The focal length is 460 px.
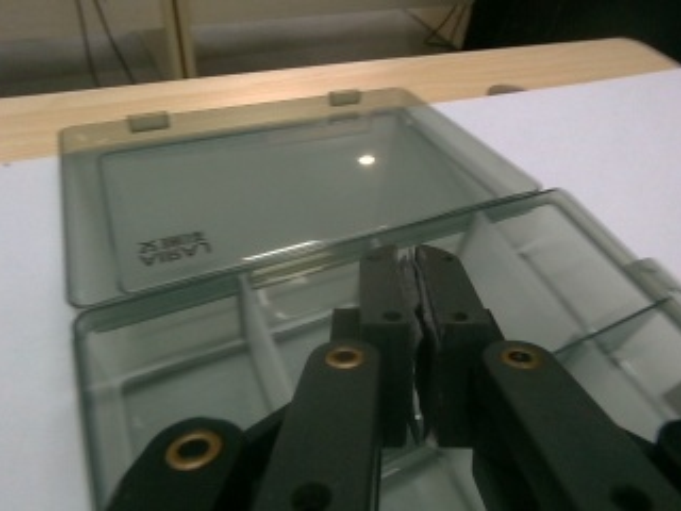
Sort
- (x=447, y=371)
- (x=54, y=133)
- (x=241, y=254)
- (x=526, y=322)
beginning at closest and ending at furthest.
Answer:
(x=447, y=371), (x=526, y=322), (x=241, y=254), (x=54, y=133)

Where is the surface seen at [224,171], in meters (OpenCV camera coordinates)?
(-0.059, -0.043, 0.240)

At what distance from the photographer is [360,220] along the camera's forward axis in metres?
0.23

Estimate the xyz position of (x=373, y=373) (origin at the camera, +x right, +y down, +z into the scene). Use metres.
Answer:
(0.005, 0.017, 0.068)

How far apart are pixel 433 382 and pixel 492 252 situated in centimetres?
11.5

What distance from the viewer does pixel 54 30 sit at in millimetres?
1142

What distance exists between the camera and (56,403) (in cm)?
15.9

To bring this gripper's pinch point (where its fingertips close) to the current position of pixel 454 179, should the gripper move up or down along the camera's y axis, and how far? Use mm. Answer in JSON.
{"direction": "up", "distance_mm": 49}

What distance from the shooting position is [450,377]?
7.6 centimetres

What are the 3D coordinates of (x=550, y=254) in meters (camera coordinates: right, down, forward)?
(0.097, 0.000, 0.209)

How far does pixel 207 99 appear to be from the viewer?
0.33 meters

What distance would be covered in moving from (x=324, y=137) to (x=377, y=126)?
0.04 meters

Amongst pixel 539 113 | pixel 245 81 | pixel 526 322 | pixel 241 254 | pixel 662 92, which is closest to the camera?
pixel 526 322

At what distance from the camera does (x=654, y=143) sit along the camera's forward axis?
0.32 m

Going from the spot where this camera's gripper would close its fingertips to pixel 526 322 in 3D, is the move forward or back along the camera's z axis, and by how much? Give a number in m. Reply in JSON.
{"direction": "forward", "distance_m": 0.059}

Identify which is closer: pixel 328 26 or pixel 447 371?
pixel 447 371

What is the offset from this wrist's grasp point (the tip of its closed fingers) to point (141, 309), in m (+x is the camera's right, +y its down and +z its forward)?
(-0.078, 0.010, 0.037)

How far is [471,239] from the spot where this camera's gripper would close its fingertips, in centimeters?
8.8

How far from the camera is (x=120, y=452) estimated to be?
0.15 m

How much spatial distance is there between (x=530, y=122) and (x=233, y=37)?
54.24 inches

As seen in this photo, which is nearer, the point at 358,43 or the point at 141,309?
the point at 141,309

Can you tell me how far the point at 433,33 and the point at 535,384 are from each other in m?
1.84

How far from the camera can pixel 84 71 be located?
1304 millimetres

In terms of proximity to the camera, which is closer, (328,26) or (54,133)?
(54,133)

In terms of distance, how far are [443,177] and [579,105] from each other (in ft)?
0.55

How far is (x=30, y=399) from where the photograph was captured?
159 mm

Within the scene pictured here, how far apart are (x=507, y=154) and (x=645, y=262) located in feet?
0.40
